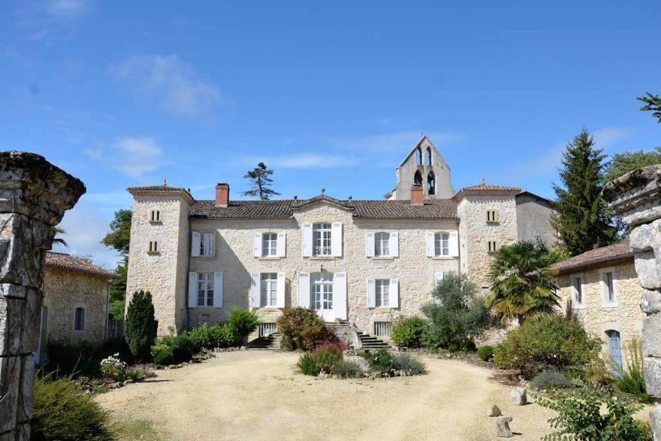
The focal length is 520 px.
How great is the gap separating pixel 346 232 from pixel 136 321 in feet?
33.8

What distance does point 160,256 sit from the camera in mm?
22175

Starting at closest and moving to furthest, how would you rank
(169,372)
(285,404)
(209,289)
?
(285,404) → (169,372) → (209,289)

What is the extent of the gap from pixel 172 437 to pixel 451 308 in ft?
45.2

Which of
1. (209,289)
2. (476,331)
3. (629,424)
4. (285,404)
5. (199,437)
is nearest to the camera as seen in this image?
(629,424)

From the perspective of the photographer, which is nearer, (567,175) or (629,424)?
(629,424)

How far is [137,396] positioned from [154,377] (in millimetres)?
2995

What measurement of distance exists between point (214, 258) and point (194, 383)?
34.1 feet

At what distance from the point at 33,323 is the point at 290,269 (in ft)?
65.4

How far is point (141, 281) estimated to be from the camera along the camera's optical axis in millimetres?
22028

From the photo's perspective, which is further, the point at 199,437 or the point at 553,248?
the point at 553,248

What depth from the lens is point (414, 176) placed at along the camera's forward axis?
115 ft

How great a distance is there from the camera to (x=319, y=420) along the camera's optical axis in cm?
990

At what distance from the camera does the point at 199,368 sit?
16.4 m

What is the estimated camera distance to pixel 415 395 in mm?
12155

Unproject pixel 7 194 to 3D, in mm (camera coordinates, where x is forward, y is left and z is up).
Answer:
(3490, 2202, 179)

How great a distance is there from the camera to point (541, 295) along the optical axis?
1622cm

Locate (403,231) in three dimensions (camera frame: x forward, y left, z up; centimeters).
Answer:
(2394, -337, -53)

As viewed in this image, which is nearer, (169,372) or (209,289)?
(169,372)

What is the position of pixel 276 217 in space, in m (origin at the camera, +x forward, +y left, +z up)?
(23.71, 2.50, 0.14)

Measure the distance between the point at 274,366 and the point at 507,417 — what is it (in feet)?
28.5

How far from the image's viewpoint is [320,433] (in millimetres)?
9052

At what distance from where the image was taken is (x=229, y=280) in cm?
2335
